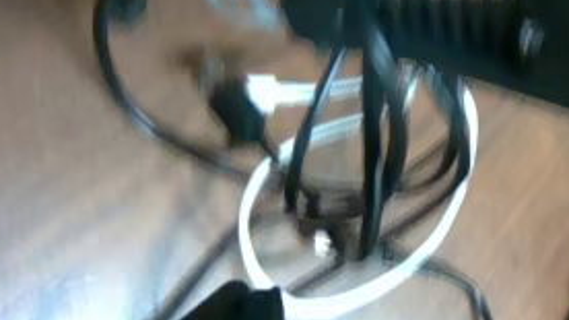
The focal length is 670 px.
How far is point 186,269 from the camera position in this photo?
0.892 feet

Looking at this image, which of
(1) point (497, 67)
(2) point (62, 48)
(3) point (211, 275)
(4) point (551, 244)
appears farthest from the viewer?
(4) point (551, 244)

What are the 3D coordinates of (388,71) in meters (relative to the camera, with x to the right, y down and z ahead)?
(0.026, -0.022, 0.164)

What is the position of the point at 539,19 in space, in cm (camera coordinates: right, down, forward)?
(5.4, -3.0, 13.4)

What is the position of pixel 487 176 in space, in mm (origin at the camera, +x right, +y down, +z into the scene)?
(102, 9, 328)

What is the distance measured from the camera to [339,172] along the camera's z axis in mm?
295

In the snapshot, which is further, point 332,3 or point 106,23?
point 106,23

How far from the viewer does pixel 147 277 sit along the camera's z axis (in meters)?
0.27

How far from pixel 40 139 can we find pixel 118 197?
3.3cm

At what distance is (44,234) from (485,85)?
16.6 centimetres

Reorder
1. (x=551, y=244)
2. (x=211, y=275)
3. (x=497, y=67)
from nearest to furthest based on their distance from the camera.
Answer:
(x=497, y=67)
(x=211, y=275)
(x=551, y=244)

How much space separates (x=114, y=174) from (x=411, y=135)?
128mm

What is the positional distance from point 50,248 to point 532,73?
179 millimetres

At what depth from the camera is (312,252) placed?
29.2 cm

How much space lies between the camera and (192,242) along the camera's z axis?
27.2cm

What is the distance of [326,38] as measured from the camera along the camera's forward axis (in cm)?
16.5

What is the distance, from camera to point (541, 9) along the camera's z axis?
13.1 centimetres

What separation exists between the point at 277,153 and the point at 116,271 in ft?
0.24

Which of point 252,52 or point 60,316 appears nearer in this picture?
point 60,316

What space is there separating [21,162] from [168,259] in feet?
0.20

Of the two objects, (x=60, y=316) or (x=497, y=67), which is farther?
(x=60, y=316)

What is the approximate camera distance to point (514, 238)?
1.100 ft

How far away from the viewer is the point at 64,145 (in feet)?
0.83
